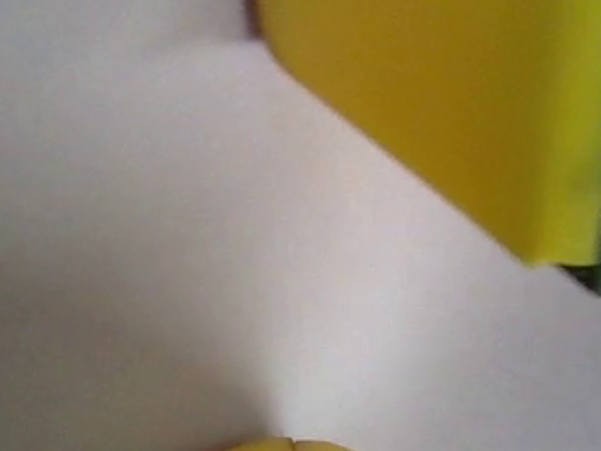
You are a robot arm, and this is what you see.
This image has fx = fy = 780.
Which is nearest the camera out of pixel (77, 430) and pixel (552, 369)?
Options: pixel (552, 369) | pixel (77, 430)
pixel (77, 430)
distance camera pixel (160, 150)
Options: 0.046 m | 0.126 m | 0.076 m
0.076 m
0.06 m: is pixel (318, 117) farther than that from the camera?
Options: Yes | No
Yes
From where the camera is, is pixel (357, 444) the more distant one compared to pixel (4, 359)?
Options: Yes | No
Yes
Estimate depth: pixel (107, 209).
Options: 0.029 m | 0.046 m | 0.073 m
0.073 m
